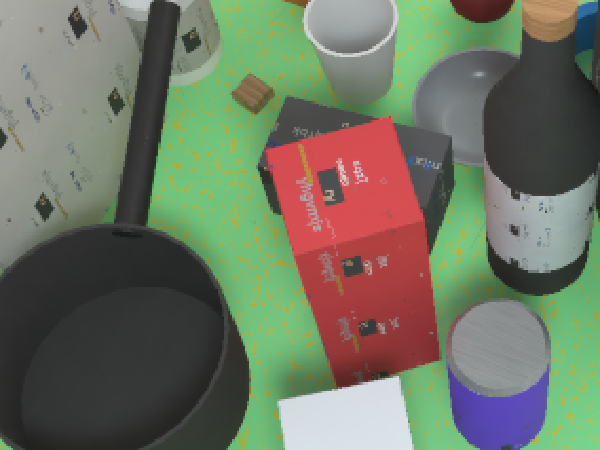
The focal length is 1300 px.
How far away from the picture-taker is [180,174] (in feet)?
3.37

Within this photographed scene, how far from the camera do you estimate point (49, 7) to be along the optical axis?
0.85m

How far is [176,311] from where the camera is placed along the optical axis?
96.7cm

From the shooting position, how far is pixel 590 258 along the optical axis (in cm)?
94.3

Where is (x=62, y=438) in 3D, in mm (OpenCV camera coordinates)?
(-164, 149, 934)

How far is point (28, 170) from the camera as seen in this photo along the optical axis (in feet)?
2.95

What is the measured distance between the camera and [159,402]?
36.85 inches

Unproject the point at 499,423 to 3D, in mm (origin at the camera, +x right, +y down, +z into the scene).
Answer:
(128, 128, 826)

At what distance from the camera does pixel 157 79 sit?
3.054 ft

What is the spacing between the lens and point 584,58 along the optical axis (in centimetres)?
102.5

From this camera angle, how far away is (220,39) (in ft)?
3.50
